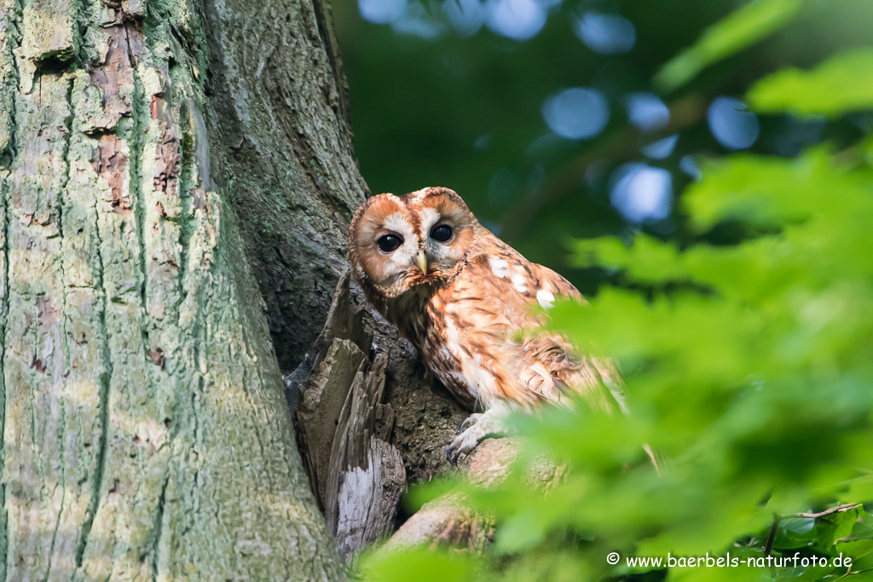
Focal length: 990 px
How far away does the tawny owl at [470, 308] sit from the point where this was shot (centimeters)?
94.2

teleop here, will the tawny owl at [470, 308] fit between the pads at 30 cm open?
Yes

